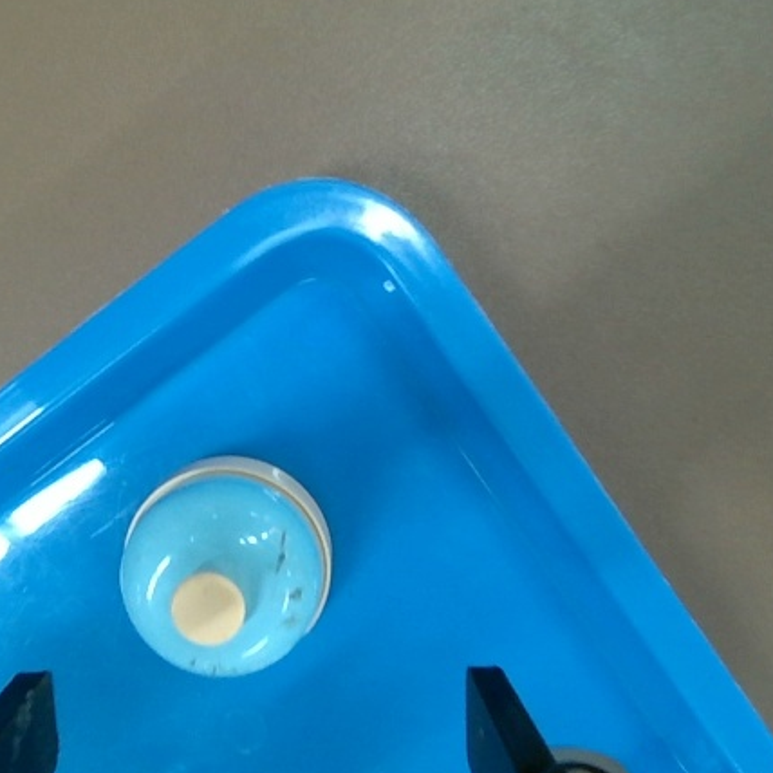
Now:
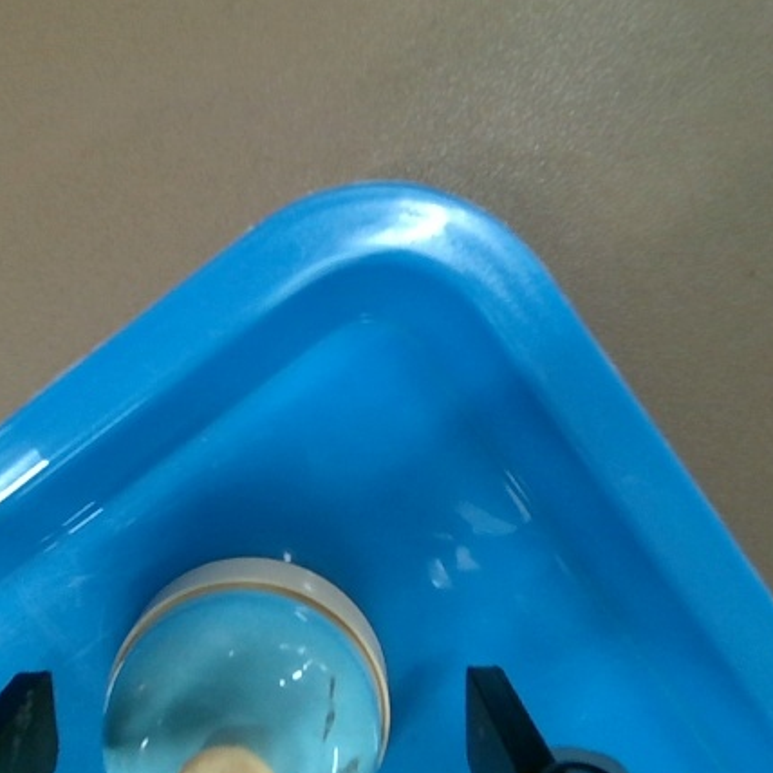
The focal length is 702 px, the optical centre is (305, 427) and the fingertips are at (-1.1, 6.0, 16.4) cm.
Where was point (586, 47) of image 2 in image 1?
[482, 73]
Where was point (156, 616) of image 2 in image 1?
[161, 494]
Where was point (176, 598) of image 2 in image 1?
[175, 482]
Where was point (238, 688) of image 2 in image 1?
[219, 538]
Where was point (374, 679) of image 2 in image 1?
[317, 540]
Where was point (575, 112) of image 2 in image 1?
[473, 123]
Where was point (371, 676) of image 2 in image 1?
[315, 537]
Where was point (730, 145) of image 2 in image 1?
[589, 149]
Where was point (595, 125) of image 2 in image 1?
[488, 132]
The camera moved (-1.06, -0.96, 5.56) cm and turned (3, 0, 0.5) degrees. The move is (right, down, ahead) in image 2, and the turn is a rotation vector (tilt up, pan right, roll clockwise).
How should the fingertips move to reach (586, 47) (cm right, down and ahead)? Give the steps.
Same point in image 1: (482, 73)
Lens distortion: small
Corrected for the turn = (482, 73) rotated by (-3, 0, -0.5) degrees = (475, 116)
Parallax in x = 475 - 586 = -111 px
Pixels from centre = 475 - 305 = 170 px
Depth = (focal length · move right - pixels from centre · move ahead) / parallax = (702 · (-1.06) - 170 · 5.56) / (-111) = (-744.12 - 945.2) / (-111) = -1689.32 / (-111) = 15.2 cm
Right of the camera = (x - centre x) · depth / focal length = (586 - 305) · 15.2 / 702 = 6.1 cm
Down from the camera = (y - centre y) · depth / focal length = (47 - 427) · 15.2 / 702 = -8.2 cm
Offset = (right, down, depth) - fingertips = (6.1, -8.2, 15.2) - (-1.1, 6.0, 16.4) = (7.2, -14.2, -1.2) cm
Would closing now pinch that exact spot? no
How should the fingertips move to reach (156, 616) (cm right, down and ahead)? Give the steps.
Same point in image 1: (161, 494)
Lens distortion: small
Corrected for the turn = (161, 494) rotated by (-3, 0, -0.5) degrees = (161, 533)
Parallax in y = 533 - 616 = -83 px
Pixels from centre = 533 - 427 = 106 px
Depth = (focal length · move down - pixels from centre · move ahead) / parallax = (702 · (-0.96) - 106 · 5.56) / (-83) = (-673.92 - 589.36) / (-83) = -1263.28 / (-83) = 15.2 cm
Right of the camera = (x - centre x) · depth / focal length = (156 - 305) · 15.2 / 702 = -3.2 cm
Down from the camera = (y - centre y) · depth / focal length = (616 - 427) · 15.2 / 702 = 4.1 cm
Offset = (right, down, depth) - fingertips = (-3.2, 4.1, 15.2) - (-1.1, 6.0, 16.4) = (-2.1, -1.9, -1.2) cm
Would closing now pinch that exact spot? no
